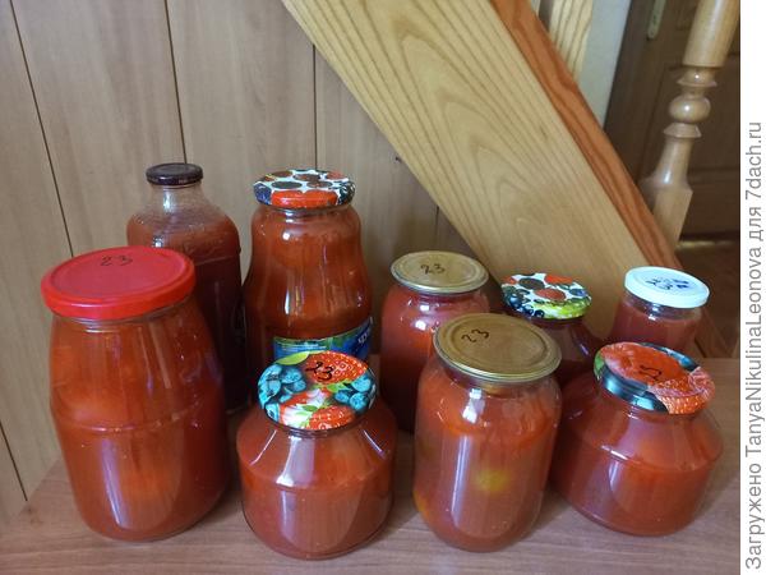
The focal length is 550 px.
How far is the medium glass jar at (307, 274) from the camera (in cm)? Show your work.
Edge pixels: (300, 169), (310, 349)
Physical size ~ 17.2 cm
Size in pixels = sqrt((310 - 300)**2 + (349 - 169)**2) = 180 px
Distance = focal length * physical size / size in pixels = 550 * 17.2 / 180 = 52.6 cm
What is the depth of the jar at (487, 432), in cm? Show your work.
Edge pixels: (497, 314), (476, 551)
Physical size ~ 18.6 cm
Size in pixels = sqrt((497 - 476)**2 + (551 - 314)**2) = 238 px
Distance = focal length * physical size / size in pixels = 550 * 18.6 / 238 = 43.0 cm
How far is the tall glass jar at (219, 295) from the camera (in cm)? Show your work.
Edge pixels: (134, 213), (241, 400)
Physical size ~ 20.6 cm
Size in pixels = sqrt((241 - 134)**2 + (400 - 213)**2) = 215 px
Distance = focal length * physical size / size in pixels = 550 * 20.6 / 215 = 52.7 cm
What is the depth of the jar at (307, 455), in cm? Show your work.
Edge pixels: (316, 351), (316, 559)
Physical size ~ 16.4 cm
Size in pixels = 559 - 351 = 208 px
Distance = focal length * physical size / size in pixels = 550 * 16.4 / 208 = 43.4 cm
